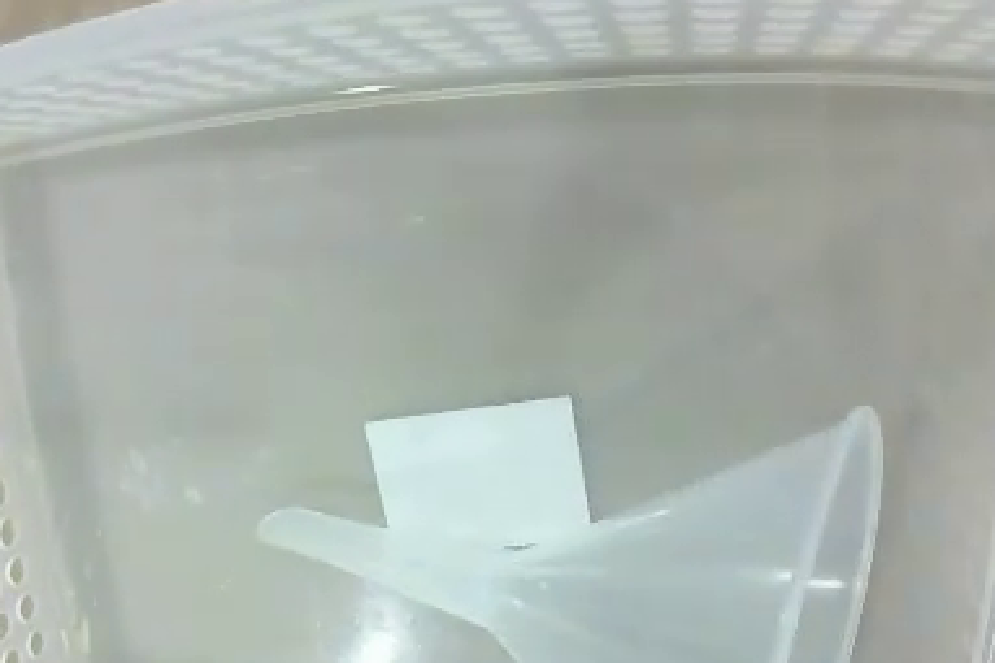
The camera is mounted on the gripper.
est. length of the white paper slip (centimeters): 5.1
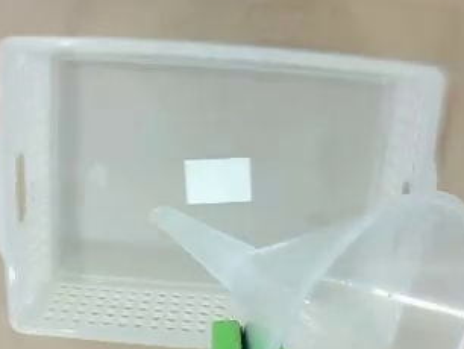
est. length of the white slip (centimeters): 5.1
